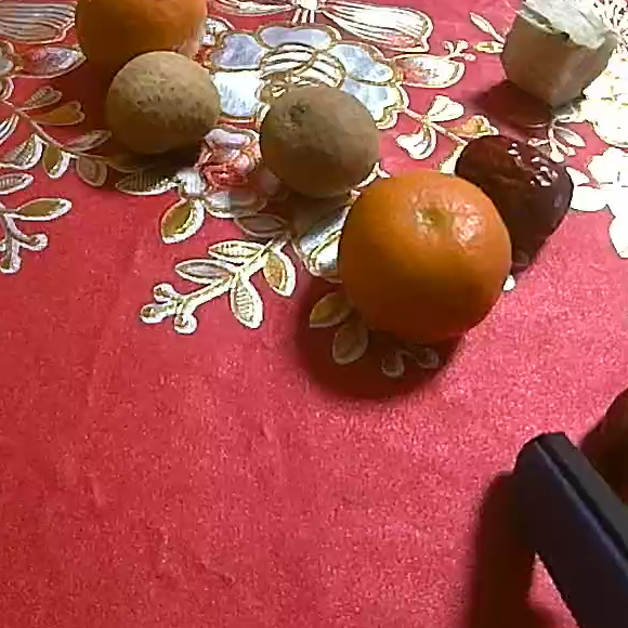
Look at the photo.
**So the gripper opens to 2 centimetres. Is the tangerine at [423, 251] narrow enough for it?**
no

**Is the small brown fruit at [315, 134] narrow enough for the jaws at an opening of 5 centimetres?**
yes

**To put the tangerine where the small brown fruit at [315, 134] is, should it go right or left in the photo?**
left

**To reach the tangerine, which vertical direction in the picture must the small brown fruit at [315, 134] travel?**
down

